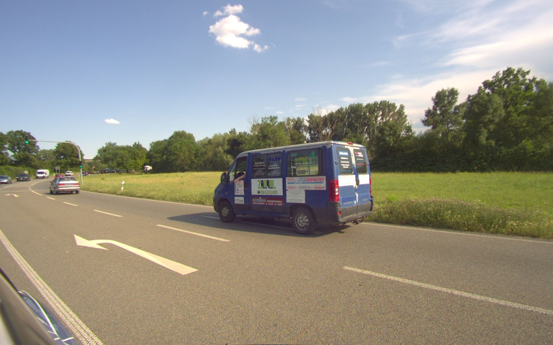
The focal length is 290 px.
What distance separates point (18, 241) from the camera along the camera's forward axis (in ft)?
21.7

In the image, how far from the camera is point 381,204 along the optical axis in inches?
211

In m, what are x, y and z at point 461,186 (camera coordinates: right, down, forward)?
(10.17, 0.79, 15.46)

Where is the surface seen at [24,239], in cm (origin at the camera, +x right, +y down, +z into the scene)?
(-584, 156, 678)

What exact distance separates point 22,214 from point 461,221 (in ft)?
50.9

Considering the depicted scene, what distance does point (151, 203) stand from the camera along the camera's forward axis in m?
15.2

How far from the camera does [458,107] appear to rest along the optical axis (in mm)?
40682

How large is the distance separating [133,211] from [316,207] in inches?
351

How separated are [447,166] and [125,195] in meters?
36.2

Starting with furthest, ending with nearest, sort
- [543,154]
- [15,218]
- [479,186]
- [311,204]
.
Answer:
[543,154], [479,186], [15,218], [311,204]

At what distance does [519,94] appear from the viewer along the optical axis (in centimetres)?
4117

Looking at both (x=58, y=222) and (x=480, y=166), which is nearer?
(x=58, y=222)

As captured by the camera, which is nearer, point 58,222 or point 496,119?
point 58,222

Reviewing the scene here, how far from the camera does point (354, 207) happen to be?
5903 mm

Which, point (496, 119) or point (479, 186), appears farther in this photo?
point (496, 119)

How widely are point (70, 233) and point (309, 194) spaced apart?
20.6 ft

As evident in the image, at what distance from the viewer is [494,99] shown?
34.2 metres

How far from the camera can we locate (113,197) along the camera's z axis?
20.4m

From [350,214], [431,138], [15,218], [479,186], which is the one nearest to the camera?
[350,214]

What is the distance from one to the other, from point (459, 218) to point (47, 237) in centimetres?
1007

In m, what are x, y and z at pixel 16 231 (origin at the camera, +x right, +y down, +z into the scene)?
(-6.94, 1.59, 7.81)

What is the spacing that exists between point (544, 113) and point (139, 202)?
41.1 m

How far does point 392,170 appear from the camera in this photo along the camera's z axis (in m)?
5.36
